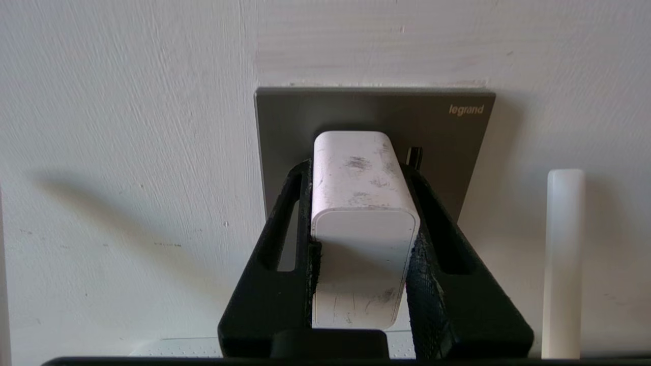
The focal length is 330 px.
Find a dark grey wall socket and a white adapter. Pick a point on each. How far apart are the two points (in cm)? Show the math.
Dark grey wall socket: at (433, 120), depth ~ 12.5 cm
White adapter: at (364, 214), depth ~ 9.0 cm
Offset in the image plane ~ 4.5 cm
Depth offset = 12.5 - 9.0 = 3.5 cm
Straight-line distance = sqrt(offset in the image plane**2 + depth offset**2) = sqrt(4.5**2 + 3.5**2) = 5.7 cm
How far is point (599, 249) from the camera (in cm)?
17.8
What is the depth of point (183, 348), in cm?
19.2
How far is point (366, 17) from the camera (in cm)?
11.5
